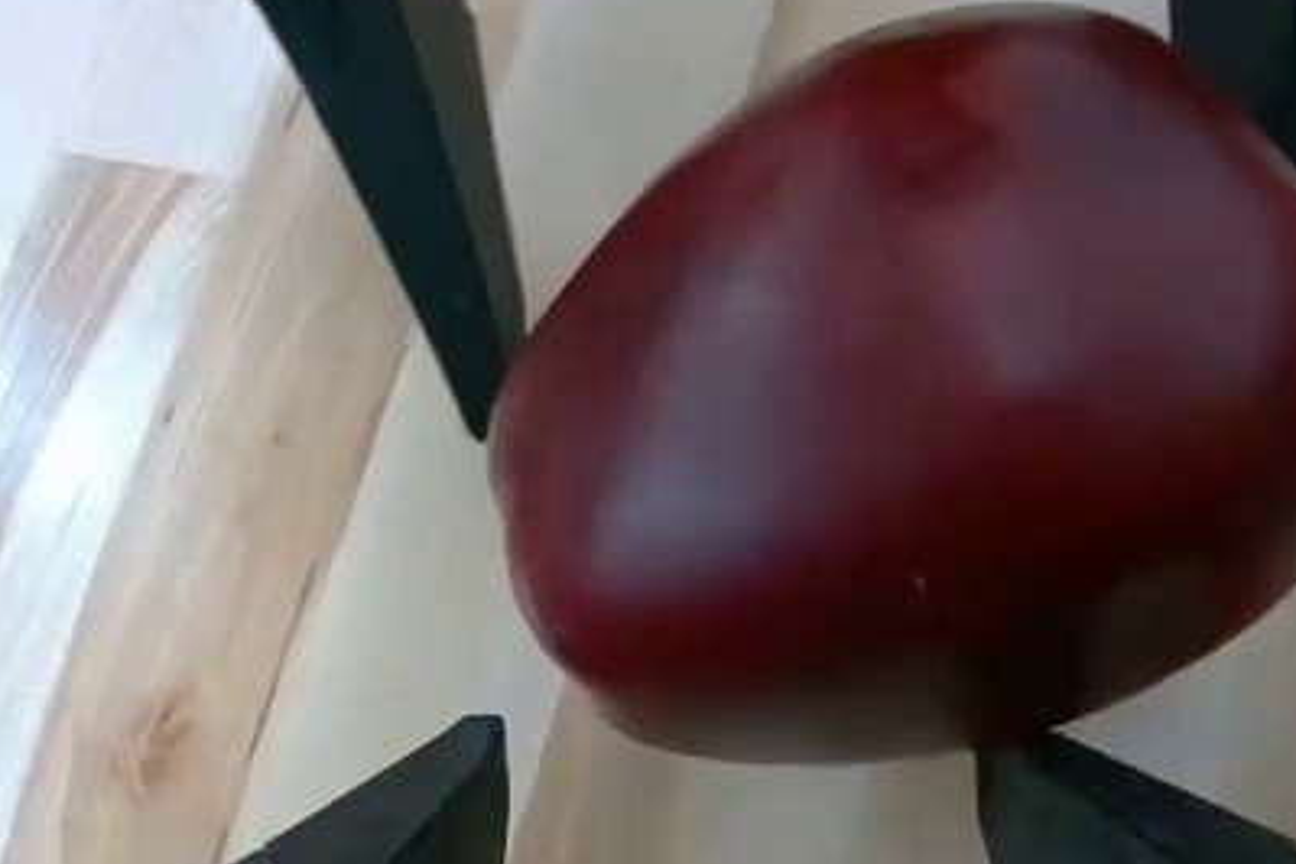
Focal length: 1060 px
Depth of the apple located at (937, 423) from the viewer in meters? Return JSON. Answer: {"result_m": 0.078}
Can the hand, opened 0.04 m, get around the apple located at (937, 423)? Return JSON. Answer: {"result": false}
